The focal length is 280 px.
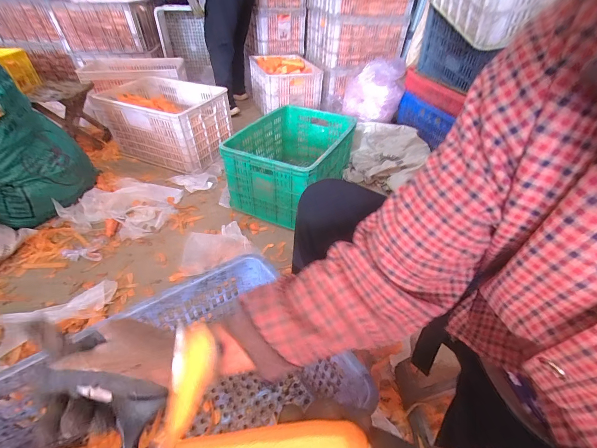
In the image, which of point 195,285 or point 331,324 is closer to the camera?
point 331,324

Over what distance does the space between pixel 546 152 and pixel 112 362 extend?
13.68 inches

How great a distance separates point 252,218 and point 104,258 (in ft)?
1.604

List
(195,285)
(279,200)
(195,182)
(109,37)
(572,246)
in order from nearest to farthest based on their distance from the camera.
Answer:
1. (572,246)
2. (195,285)
3. (279,200)
4. (195,182)
5. (109,37)

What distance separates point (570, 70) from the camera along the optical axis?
0.508ft

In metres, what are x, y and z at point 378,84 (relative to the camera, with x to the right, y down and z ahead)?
(0.363, -0.633, 1.268)

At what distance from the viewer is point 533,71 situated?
17.2 cm

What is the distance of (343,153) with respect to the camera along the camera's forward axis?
109.5 centimetres

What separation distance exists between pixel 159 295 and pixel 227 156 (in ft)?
1.888

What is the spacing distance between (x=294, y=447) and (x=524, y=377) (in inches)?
9.03

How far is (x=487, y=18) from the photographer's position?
0.788m

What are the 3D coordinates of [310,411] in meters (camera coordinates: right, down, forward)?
(0.010, 0.159, 0.236)

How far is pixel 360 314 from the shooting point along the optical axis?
263 millimetres

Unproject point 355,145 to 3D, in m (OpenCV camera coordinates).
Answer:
(0.277, -0.380, 1.348)

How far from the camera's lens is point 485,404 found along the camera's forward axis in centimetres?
67.4

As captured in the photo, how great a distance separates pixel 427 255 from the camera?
0.239 meters

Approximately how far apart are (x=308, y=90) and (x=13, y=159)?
4.462 feet

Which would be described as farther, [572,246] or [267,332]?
[267,332]

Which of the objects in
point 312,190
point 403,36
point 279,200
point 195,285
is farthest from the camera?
point 403,36

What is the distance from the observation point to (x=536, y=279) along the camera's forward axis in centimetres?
19.6

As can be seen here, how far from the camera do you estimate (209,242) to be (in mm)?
900

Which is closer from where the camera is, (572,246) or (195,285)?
(572,246)

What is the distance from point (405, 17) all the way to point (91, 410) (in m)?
2.078
